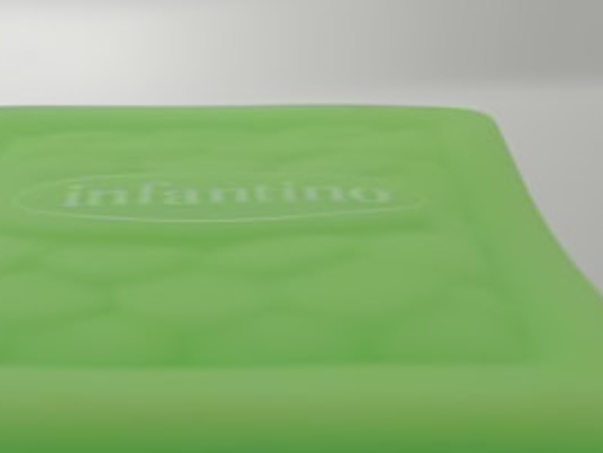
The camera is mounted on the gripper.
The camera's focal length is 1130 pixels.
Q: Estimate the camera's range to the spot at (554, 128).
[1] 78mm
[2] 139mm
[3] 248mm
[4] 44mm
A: [3] 248mm
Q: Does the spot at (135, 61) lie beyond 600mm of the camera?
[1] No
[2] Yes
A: [1] No
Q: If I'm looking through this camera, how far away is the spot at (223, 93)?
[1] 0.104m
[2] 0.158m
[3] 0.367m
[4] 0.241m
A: [4] 0.241m
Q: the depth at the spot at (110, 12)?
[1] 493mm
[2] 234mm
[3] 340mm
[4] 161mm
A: [2] 234mm
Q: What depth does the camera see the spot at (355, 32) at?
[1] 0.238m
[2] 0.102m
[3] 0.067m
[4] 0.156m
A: [1] 0.238m
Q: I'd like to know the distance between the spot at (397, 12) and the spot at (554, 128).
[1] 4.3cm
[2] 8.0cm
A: [1] 4.3cm
